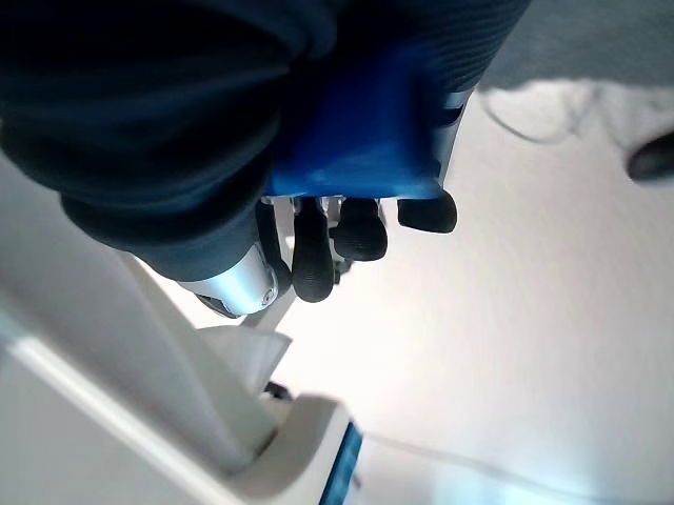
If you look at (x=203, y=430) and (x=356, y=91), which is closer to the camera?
(x=356, y=91)

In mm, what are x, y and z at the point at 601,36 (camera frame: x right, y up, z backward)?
(327, 271, -382)

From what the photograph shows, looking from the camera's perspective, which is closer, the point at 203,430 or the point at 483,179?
the point at 203,430

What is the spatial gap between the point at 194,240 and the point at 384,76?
5.6 cm

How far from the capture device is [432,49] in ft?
0.25

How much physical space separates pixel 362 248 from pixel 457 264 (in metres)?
0.57

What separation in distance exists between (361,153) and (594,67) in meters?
0.51

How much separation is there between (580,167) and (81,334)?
60.2 cm

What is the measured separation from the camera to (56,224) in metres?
0.12

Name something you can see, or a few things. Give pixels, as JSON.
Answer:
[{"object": "blue handle", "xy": [369, 138]}]

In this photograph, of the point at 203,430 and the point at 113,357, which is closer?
the point at 113,357

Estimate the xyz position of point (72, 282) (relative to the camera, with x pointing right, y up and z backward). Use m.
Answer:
(-0.098, -0.006, -0.132)

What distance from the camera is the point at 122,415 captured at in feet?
0.48

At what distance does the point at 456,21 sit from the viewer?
74mm

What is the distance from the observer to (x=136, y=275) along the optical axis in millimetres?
156

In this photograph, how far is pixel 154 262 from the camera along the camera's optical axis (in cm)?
7.3

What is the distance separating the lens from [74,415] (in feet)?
0.43

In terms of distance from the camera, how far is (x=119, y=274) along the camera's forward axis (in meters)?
0.15
